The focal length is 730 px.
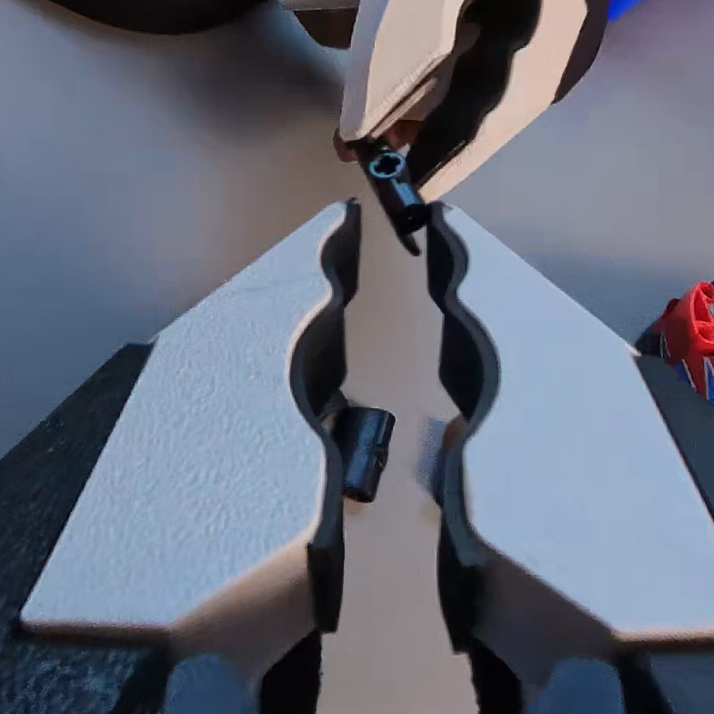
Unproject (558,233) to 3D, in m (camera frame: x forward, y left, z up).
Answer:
(0.271, -0.078, 0.049)

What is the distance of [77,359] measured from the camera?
18.9cm

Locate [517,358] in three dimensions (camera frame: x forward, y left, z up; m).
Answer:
(0.093, -0.021, 0.001)

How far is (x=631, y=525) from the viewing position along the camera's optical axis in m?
0.073

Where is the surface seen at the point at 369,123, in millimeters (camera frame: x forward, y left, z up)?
(137, -3, 46)

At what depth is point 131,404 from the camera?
89 mm

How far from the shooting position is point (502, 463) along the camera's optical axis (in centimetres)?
8.0

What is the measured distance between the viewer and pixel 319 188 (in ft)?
0.798

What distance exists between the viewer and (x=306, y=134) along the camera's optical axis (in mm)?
254

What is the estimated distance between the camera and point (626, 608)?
0.218ft

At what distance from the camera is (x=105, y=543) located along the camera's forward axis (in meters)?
0.074

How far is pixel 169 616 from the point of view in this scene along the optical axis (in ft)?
0.224
